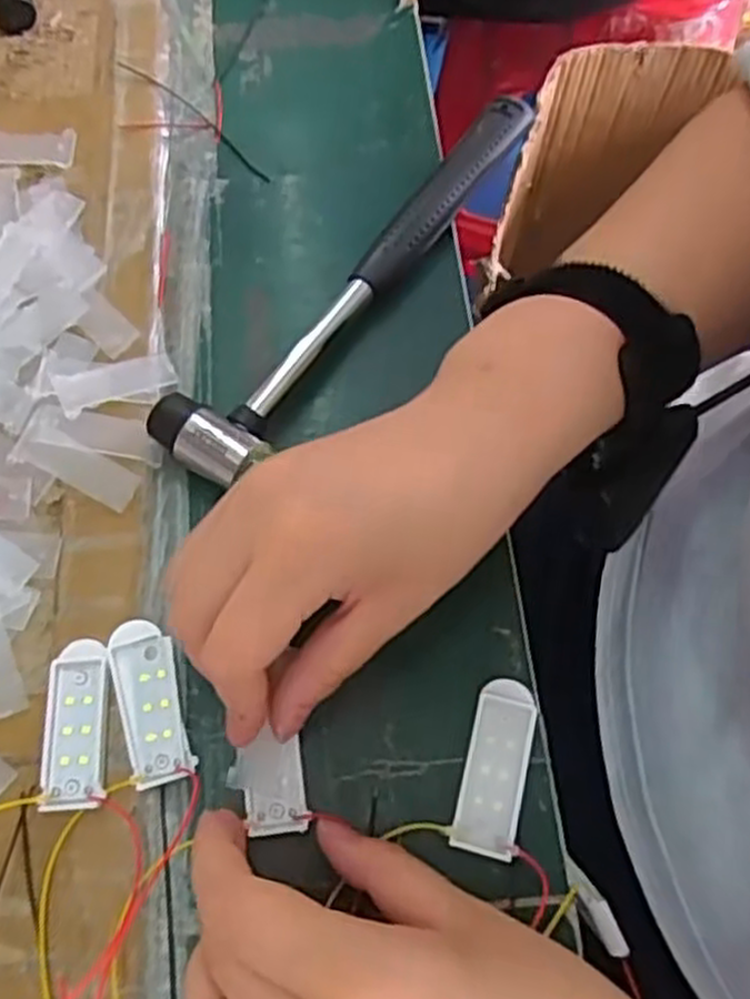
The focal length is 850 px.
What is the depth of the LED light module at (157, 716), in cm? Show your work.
Edges: (132, 620), (164, 785)
Real size ≈ 5.9 cm
Apparent size = √((164 − 132)² + (785 − 620)²) = 168 px
Distance from the camera = focal length × real size ÷ apparent size = 850 × 5.9 ÷ 168 = 29.9 cm
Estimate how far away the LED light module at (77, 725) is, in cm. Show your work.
Edges: (77, 640), (70, 812)
Real size ≈ 6.0 cm
Apparent size = √((77 − 70)² + (812 − 640)²) = 172 px
Distance from the camera = focal length × real size ÷ apparent size = 850 × 6.0 ÷ 172 = 29.7 cm
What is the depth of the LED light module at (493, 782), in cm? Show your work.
Edges: (517, 681), (479, 856)
Real size ≈ 6.1 cm
Apparent size = √((517 − 479)² + (856 − 681)²) = 179 px
Distance from the camera = focal length × real size ÷ apparent size = 850 × 6.1 ÷ 179 = 29.0 cm
